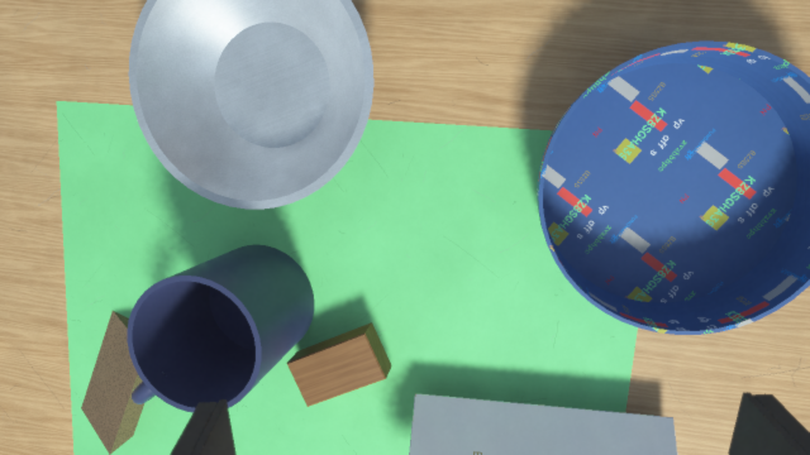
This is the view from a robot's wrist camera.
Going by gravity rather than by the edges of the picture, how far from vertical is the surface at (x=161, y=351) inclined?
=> Approximately 0°
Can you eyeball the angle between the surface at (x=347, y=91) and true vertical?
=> Approximately 43°
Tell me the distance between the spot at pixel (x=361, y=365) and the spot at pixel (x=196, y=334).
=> Approximately 11cm
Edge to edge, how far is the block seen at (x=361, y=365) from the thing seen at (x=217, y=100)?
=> Approximately 9cm
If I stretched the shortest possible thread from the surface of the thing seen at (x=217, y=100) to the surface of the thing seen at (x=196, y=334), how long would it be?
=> Approximately 3cm
